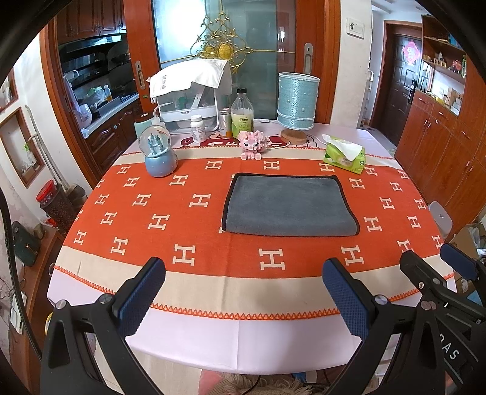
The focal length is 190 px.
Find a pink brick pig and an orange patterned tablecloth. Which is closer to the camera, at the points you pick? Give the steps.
Pink brick pig: at (253, 144), depth ≈ 52.7 cm
Orange patterned tablecloth: at (170, 219), depth ≈ 41.6 cm
Depths: 41.6 < 52.7
Closer to the camera: orange patterned tablecloth
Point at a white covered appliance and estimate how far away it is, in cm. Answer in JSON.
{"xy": [190, 94], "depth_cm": 59.8}
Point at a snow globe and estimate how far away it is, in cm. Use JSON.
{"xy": [158, 151], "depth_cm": 48.4}
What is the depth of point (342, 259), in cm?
32.6
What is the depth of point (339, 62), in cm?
54.0
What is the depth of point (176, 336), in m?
0.245
